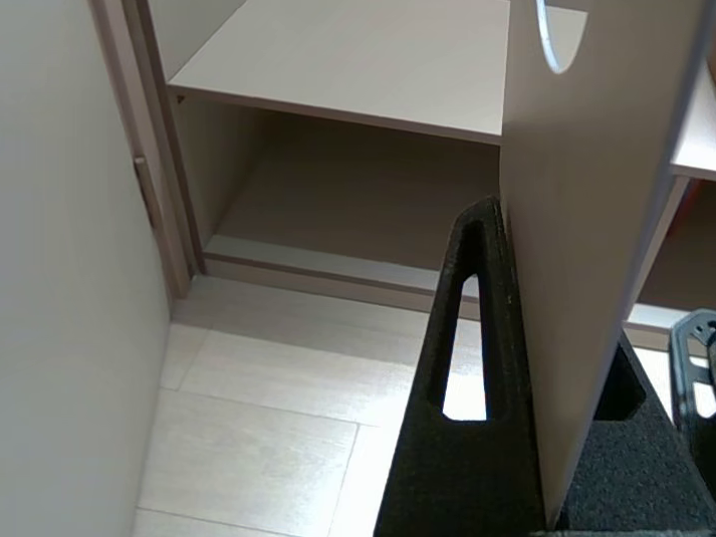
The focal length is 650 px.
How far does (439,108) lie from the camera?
948 millimetres

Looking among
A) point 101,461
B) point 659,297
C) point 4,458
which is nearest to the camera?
point 4,458

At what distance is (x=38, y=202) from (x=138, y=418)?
0.396 m

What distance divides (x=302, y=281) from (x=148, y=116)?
16.12 inches

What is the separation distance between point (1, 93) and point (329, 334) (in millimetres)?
678

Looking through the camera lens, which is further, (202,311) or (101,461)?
(202,311)

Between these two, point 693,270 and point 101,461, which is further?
point 693,270

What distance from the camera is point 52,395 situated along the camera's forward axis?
70.1 centimetres

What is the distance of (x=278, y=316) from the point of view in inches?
47.43

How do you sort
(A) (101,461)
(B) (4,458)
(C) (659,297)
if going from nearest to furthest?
(B) (4,458), (A) (101,461), (C) (659,297)

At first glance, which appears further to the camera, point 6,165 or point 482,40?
point 482,40

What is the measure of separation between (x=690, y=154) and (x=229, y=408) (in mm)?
785

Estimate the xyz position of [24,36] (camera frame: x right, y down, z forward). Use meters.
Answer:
(-0.316, -0.222, 0.665)

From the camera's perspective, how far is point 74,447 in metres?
0.753

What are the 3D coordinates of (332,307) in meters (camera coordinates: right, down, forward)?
(-0.044, 0.071, 1.221)

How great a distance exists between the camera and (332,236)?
129.0 centimetres

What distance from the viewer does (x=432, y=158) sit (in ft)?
4.674

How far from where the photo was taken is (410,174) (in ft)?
4.568

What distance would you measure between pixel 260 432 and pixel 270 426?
1.7cm

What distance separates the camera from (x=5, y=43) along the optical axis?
630 millimetres

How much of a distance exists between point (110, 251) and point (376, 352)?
466 mm

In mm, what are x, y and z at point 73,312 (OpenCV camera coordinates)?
(-309, 48, 769)

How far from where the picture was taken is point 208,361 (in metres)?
1.135
